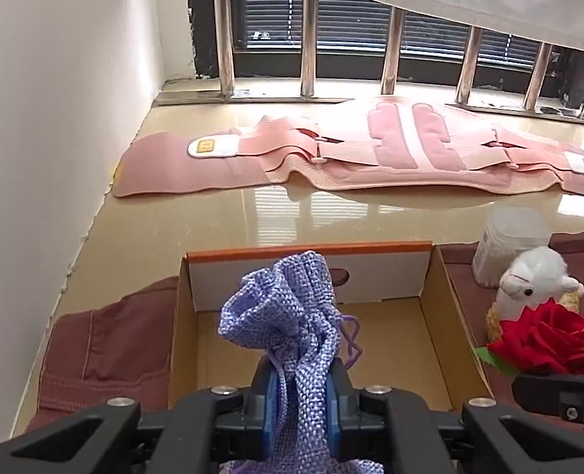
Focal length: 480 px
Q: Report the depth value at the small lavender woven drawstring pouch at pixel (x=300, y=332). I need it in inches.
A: 5.7 inches
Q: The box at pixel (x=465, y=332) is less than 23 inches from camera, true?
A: yes
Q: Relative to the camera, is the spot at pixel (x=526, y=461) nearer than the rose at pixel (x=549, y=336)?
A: yes
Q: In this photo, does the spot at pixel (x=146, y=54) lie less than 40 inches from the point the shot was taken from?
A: yes
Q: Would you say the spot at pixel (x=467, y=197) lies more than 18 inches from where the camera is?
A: yes
